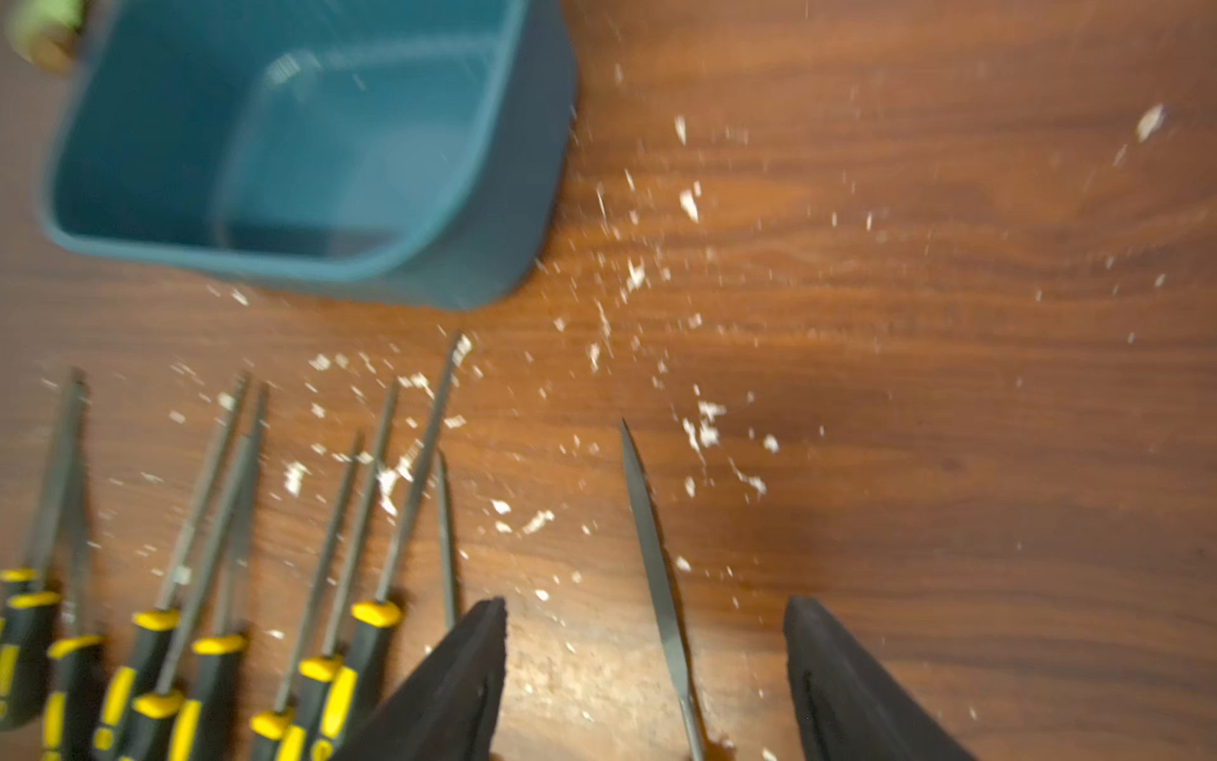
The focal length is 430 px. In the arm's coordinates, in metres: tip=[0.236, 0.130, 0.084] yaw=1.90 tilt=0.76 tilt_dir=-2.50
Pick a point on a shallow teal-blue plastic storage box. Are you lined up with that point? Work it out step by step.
Shallow teal-blue plastic storage box: at (310, 146)
Going straight down, the gripper lands at: (686, 578)
Offset right in the image ≈ -0.225 m
Offset up in the image ≈ 0.222 m
Image right, in the arm's axes = (cos(yaw), sin(yaw)) = (cos(1.90), sin(1.90)) = (-0.323, 0.946)
Image up, in the arm's axes = (-sin(yaw), cos(yaw)) = (-0.946, -0.323)
Move = offset right × image right + offset up × image up = -0.225 × (-0.323, 0.946) + 0.222 × (-0.946, -0.323) = (-0.137, -0.285) m
Target = tip + move = (0.236, 0.130) + (-0.137, -0.285) = (0.099, -0.155) m
Distance to move = √((-0.137)² + (-0.285)²) = 0.316 m
Lined up (within 0.02 m)? 0.316 ≥ 0.02, so no
